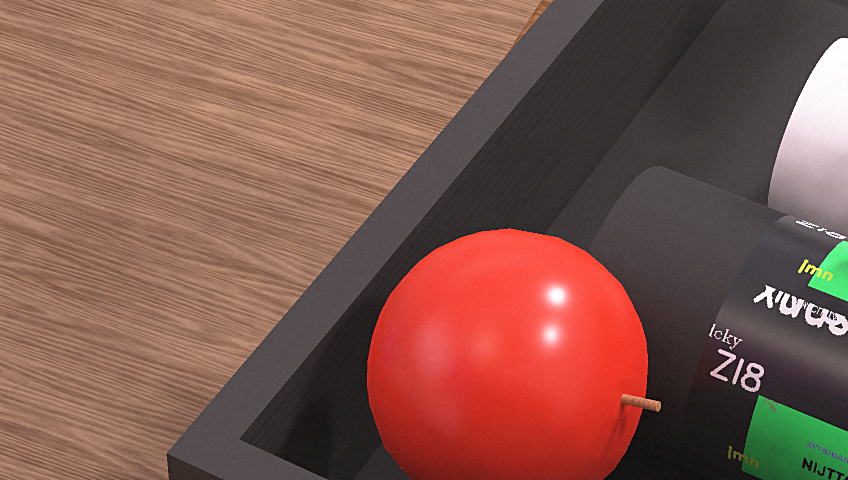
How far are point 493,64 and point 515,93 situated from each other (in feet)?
4.031

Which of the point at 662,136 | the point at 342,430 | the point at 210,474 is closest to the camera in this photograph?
the point at 210,474

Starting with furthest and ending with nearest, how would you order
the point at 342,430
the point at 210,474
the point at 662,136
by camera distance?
1. the point at 662,136
2. the point at 342,430
3. the point at 210,474

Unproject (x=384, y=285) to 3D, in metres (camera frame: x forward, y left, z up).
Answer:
(0.697, 0.011, -0.012)

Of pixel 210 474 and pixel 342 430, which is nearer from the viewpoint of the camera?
pixel 210 474

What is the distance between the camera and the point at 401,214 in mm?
705

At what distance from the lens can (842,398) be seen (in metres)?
0.670

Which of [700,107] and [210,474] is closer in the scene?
[210,474]

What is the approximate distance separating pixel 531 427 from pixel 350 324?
0.074 m

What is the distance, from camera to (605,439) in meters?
0.647

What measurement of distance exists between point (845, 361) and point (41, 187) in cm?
125.5

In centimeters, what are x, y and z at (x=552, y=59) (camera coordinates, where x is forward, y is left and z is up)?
(75.2, -3.8, 5.3)

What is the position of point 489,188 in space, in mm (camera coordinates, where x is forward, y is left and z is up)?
(743, -19, 15)

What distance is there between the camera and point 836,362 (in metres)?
0.672

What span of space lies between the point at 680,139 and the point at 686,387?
165 mm

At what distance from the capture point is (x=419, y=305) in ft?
2.115

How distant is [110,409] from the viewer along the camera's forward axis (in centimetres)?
171.1

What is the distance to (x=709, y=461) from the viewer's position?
69.9 centimetres

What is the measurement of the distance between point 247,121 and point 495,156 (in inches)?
46.86

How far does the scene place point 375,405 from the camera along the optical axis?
655 mm

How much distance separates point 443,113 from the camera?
1.926m

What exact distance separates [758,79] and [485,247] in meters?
0.233
